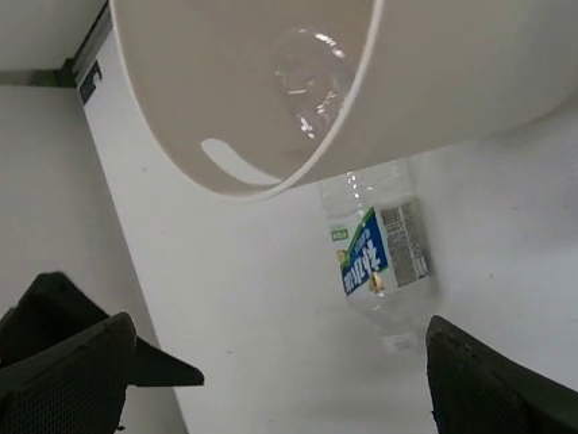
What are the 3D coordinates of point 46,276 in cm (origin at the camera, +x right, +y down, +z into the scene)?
(-15.7, 3.9, 34.2)

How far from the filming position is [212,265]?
0.75 meters

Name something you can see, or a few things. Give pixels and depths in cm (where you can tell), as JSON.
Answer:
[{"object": "bin", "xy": [504, 57], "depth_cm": 24.1}, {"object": "clear bottle", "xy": [308, 77]}, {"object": "labelled bottle", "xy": [381, 250], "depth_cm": 43.2}]

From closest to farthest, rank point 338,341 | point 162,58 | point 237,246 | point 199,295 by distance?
point 162,58 < point 338,341 < point 237,246 < point 199,295

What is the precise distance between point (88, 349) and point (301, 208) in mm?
475

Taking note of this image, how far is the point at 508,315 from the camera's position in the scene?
0.42m

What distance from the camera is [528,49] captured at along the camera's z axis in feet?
0.84

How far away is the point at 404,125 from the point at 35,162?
92.2cm

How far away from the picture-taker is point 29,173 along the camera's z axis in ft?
3.20

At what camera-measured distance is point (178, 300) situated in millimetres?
854

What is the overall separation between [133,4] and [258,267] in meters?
0.41

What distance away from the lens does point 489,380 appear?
0.310 ft

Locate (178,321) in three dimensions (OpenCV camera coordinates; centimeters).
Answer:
(-18.2, 17.3, 86.8)

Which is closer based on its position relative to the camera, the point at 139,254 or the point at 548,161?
the point at 548,161

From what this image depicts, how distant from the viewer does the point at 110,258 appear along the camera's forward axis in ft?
3.36

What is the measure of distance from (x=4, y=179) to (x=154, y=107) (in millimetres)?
771

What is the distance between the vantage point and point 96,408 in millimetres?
120

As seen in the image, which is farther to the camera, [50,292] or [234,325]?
[234,325]
